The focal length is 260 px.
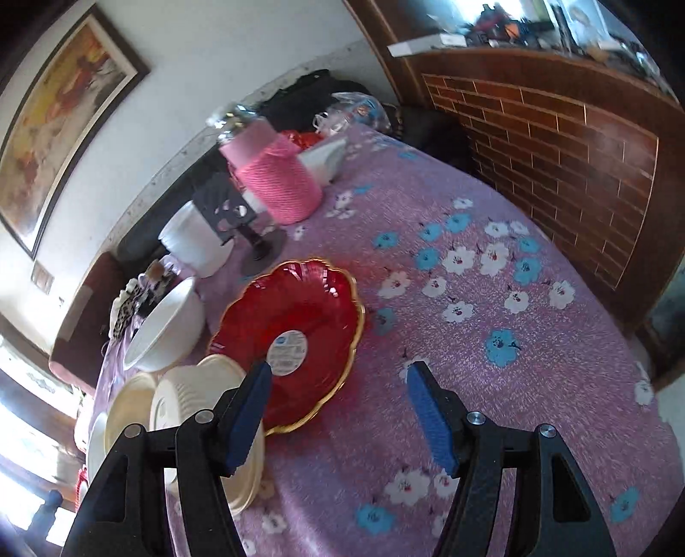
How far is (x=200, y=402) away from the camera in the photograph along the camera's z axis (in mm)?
153

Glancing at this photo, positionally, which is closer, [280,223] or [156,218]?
[280,223]

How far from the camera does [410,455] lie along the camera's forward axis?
141mm

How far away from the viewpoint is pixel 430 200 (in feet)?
0.81

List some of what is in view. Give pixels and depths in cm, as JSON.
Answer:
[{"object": "red plate", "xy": [296, 317], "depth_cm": 24.7}]

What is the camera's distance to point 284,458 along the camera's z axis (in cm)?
17.6

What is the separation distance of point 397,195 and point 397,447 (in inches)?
9.77

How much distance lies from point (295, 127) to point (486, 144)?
3.015ft

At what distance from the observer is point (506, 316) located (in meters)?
0.15

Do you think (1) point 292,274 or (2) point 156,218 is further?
(2) point 156,218

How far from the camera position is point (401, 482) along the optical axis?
13.2 centimetres

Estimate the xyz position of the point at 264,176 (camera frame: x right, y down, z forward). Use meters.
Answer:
(-0.091, -0.147, 0.292)

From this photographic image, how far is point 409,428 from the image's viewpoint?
15.2cm

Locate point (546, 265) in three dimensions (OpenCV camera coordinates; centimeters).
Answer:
(16.0, -2.3, 15.4)

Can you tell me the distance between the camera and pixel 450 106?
80.8cm

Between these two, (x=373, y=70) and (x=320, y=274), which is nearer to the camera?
(x=320, y=274)

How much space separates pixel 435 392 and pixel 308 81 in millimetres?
1592

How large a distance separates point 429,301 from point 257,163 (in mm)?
249
